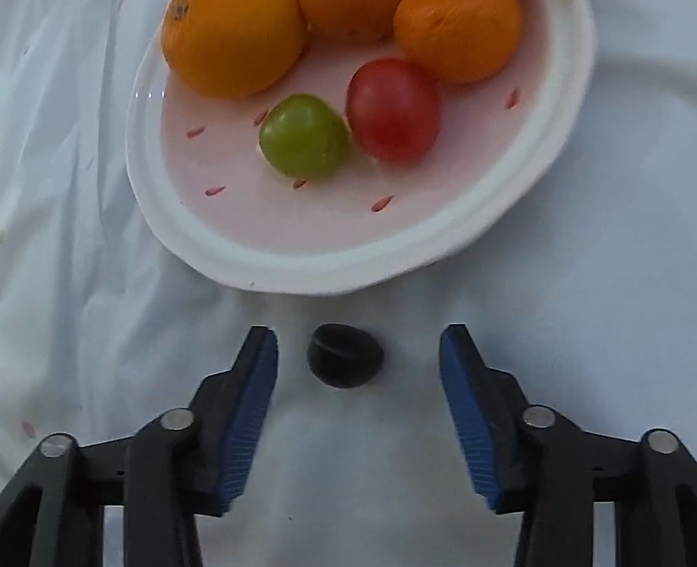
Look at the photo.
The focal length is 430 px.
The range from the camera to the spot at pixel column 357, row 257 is 0.130 meters.
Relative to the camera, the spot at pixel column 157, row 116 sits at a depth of 0.176 meters.
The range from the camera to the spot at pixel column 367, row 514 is 0.136 meters.
